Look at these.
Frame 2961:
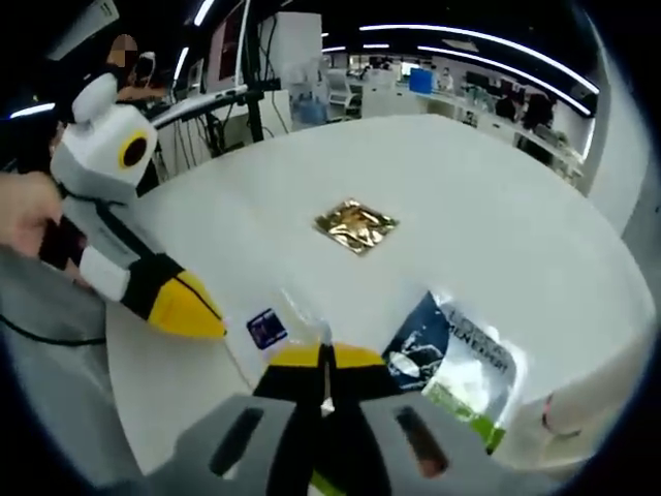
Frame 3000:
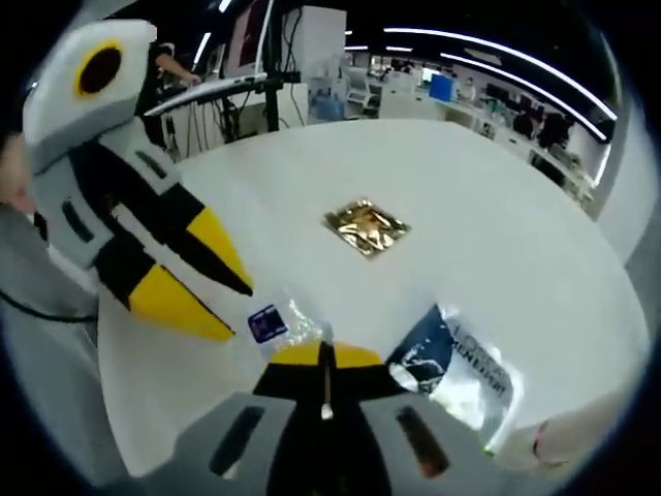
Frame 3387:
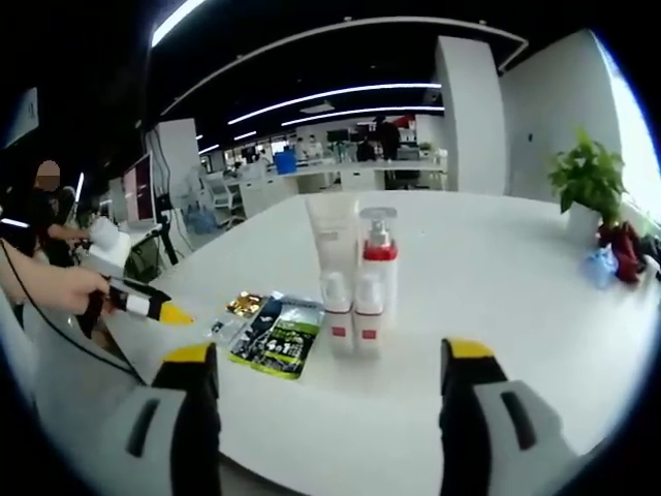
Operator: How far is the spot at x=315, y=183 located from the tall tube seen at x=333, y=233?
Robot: 349.9 cm.
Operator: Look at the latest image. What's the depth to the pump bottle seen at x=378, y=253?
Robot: 22.1 cm.
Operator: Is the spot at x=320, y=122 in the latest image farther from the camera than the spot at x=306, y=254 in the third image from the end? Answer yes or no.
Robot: Yes.
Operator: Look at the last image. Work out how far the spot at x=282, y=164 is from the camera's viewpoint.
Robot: 285.3 cm.
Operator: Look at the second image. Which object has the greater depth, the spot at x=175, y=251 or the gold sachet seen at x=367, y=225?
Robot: The gold sachet seen at x=367, y=225.
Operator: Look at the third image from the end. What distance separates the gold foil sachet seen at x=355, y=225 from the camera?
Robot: 20.8 cm.
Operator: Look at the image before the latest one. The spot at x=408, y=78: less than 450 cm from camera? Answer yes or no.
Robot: Yes.
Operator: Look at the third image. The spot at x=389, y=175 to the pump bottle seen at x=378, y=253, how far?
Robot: 327.7 cm.
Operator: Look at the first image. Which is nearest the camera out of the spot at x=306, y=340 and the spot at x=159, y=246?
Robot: The spot at x=306, y=340.
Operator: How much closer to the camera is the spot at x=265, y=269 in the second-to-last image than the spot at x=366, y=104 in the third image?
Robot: 436.0 cm.
